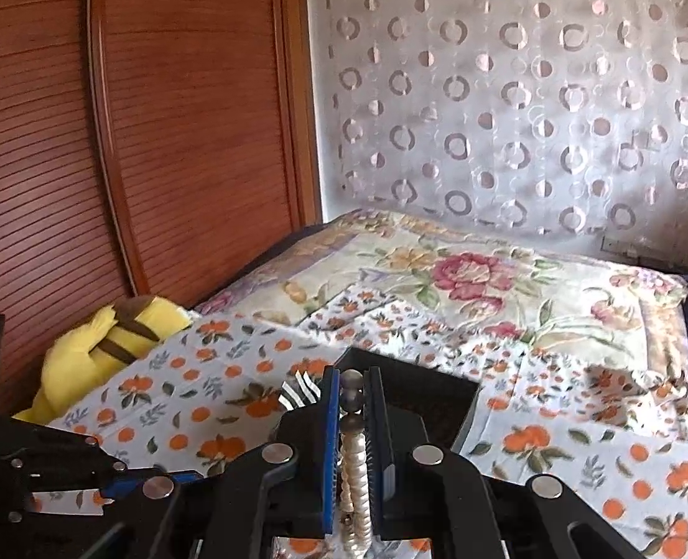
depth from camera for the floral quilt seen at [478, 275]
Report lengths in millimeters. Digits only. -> 1131
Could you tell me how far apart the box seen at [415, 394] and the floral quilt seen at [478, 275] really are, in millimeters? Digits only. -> 884
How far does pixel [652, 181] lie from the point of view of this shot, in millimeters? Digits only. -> 1412
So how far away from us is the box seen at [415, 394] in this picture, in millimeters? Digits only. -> 327
